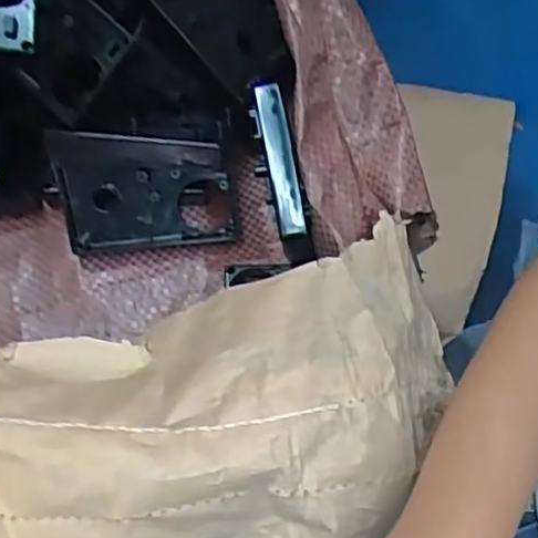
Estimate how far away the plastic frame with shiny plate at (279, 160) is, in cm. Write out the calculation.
Edge pixels: (262, 84), (297, 235)
Actual size ≈ 9.1 cm
Size in the image = √((297 - 262)² + (235 - 84)²) = 155 px
Focal length ≈ 700 px
Distance from the camera = focal length · actual size / size in the image = 700 · 9.1 / 155 = 41.1 cm
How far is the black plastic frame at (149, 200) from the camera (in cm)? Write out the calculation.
Edge pixels: (58, 189), (232, 189)
Actual size ≈ 10.4 cm
Size in the image = 232 - 58 = 174 px
Distance from the camera = focal length · actual size / size in the image = 700 · 10.4 / 174 = 41.8 cm
